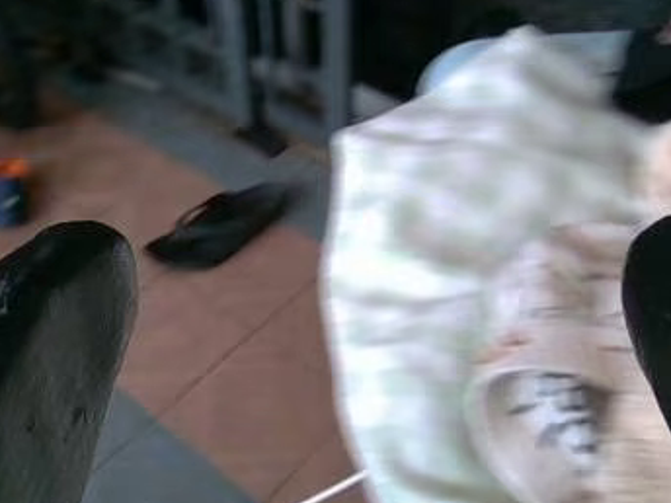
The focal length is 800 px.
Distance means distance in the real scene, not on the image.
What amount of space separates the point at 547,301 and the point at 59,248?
240 millimetres

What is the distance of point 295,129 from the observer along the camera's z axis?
127.2 cm

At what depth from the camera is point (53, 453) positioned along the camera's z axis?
0.252ft

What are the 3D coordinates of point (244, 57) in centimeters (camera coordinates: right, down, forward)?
(-14.0, -30.2, 121.1)

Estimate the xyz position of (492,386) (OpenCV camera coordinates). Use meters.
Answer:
(0.056, 0.048, 0.284)

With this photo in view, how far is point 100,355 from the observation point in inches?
3.63

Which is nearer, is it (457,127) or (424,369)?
(424,369)

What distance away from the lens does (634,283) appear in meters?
0.099

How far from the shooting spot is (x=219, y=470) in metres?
0.934

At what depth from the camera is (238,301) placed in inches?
42.45

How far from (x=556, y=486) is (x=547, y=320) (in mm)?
59

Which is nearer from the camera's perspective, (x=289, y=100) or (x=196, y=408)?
(x=196, y=408)

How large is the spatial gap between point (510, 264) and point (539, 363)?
0.169ft

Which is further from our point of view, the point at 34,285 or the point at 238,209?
the point at 238,209

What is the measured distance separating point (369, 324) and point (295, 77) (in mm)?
963

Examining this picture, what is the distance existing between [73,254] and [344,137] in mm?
310

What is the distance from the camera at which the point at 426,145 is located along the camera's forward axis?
36.7 centimetres

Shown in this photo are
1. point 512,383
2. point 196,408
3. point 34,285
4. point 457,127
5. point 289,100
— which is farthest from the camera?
point 289,100

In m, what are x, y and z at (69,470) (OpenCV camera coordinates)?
(-0.027, 0.022, 0.082)

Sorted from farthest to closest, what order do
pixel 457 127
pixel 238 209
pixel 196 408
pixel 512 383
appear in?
pixel 238 209, pixel 196 408, pixel 457 127, pixel 512 383

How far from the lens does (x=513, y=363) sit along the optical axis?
0.281 metres

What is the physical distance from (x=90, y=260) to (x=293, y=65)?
1.185m

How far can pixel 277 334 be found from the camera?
104.3cm
